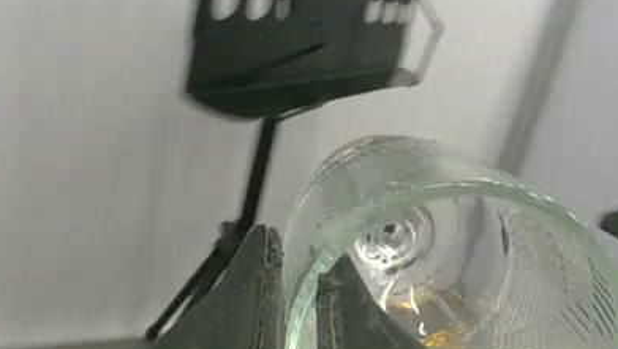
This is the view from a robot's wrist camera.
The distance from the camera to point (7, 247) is 32.1 inches.
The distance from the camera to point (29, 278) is 33.2 inches.
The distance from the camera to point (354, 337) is 3.5 inches.
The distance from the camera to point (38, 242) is 32.7 inches.
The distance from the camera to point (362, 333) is 3.5 inches.
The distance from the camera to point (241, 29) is 18.1 inches.
